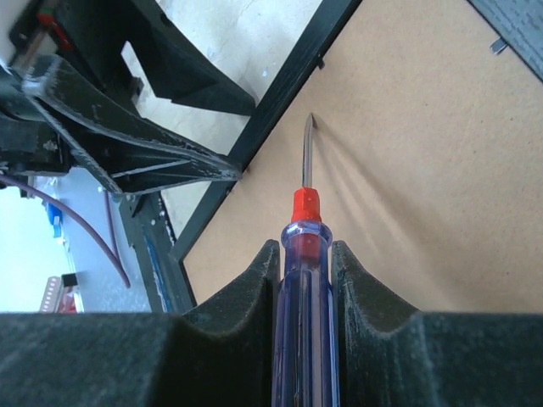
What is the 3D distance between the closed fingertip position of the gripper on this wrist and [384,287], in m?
0.059

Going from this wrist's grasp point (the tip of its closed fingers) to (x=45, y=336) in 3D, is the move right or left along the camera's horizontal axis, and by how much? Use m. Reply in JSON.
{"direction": "left", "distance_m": 0.035}

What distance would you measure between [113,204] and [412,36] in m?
0.527

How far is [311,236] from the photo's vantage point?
5.53 inches

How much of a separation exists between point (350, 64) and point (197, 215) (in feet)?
0.626

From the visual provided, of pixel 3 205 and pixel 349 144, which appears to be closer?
pixel 349 144

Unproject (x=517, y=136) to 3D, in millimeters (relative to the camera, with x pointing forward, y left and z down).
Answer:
(123, -88, -24)

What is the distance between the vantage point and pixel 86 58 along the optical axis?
21.1cm

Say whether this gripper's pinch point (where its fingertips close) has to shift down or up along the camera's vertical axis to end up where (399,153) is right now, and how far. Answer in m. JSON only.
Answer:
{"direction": "up", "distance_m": 0.041}

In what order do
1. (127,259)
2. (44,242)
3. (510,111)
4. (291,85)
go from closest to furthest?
(510,111) < (291,85) < (127,259) < (44,242)

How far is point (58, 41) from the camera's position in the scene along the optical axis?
195 millimetres

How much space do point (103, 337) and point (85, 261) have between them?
0.819m

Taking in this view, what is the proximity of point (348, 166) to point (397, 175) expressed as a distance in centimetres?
3.1

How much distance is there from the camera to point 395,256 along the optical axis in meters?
0.169

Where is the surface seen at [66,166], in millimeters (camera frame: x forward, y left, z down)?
(464, 241, -44)

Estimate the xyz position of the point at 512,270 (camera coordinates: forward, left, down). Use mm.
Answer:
(127, -90, 25)

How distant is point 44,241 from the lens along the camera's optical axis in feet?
9.127

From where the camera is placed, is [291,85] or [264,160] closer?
[291,85]

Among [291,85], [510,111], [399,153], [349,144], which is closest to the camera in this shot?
[510,111]

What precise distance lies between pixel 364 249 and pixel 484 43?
10.5 centimetres

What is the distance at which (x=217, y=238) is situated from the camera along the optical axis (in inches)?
11.97

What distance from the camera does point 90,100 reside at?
7.51 inches

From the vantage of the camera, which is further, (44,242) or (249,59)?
(44,242)

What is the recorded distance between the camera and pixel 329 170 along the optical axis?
0.655 ft

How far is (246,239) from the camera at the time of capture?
271 mm

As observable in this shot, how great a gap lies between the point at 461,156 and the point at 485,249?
0.038 meters

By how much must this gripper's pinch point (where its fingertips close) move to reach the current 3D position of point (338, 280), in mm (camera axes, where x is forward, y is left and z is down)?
(-51, -3, 3)
